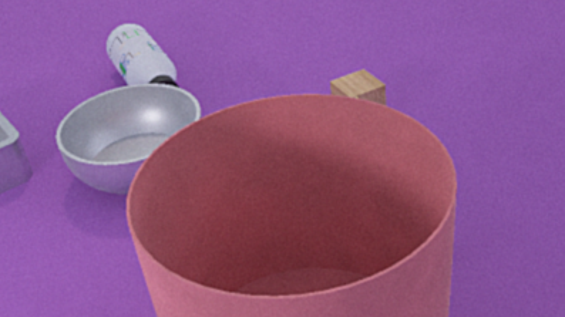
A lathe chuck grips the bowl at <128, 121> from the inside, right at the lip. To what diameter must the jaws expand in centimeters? approximately 11.8 centimetres
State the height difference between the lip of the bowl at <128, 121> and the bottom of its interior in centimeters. approximately 4.1 centimetres
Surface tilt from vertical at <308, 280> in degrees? approximately 90°
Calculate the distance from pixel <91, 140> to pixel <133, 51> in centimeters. approximately 11.7 centimetres
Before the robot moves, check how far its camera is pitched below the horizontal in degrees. approximately 35°
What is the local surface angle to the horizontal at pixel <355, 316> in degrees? approximately 89°
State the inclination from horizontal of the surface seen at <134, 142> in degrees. approximately 1°
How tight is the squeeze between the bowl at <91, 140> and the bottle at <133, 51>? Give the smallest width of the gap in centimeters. approximately 1.8 centimetres
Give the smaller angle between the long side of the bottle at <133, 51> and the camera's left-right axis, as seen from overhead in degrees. approximately 64°
